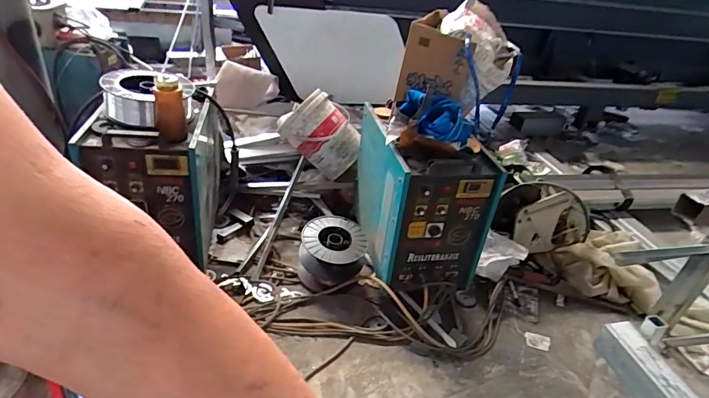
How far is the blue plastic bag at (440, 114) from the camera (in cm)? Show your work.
Opposite edges: (398, 106), (473, 131)
True size ≈ 25.7 cm
Apparent size = √((473 − 398)² + (131 − 106)²) = 79 px
Focal length ≈ 440 px
Distance = focal length × true size / apparent size = 440 × 25.7 / 79 = 143.1 cm
